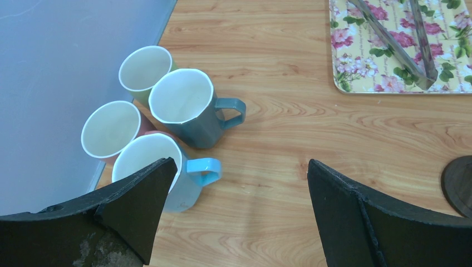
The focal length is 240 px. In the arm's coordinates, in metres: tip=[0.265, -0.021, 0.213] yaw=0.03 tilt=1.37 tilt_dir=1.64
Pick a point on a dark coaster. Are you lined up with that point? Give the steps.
Dark coaster: pixel (456, 178)
Spot straight below the gripper: (264, 215)
Gap right in the picture ≈ 0.246 m
Gap up in the picture ≈ 0.039 m
Picture right, in the arm's axes = (cos(yaw), sin(yaw)) = (cos(0.03), sin(0.03)) = (1.000, 0.030)
Picture up, in the arm's axes = (-sin(yaw), cos(yaw)) = (-0.030, 1.000)
Move = gap right · picture right + gap up · picture up = 0.246 · (1.000, 0.030) + 0.039 · (-0.030, 1.000) = (0.245, 0.046) m
Goal = tip + move = (0.265, -0.021) + (0.245, 0.046) = (0.510, 0.025) m
Distance to move = √(0.245² + 0.046²) = 0.249 m
Lined up (within 0.02 m)? 0.249 ≥ 0.02, so no
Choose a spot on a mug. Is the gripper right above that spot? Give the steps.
Mug: pixel (186, 105)
Spot straight below the gripper: (264, 215)
Gap right in the picture ≈ -0.104 m
Gap up in the picture ≈ 0.147 m
Picture right, in the arm's axes = (cos(yaw), sin(yaw)) = (cos(0.03), sin(0.03)) = (1.000, 0.030)
Picture up, in the arm's axes = (-sin(yaw), cos(yaw)) = (-0.030, 1.000)
Move = gap right · picture right + gap up · picture up = -0.104 · (1.000, 0.030) + 0.147 · (-0.030, 1.000) = (-0.108, 0.144) m
Goal = tip + move = (0.265, -0.021) + (-0.108, 0.144) = (0.157, 0.123) m
Distance to move = √((-0.108)² + 0.144²) = 0.180 m
Lined up (within 0.02 m)? 0.180 ≥ 0.02, so no
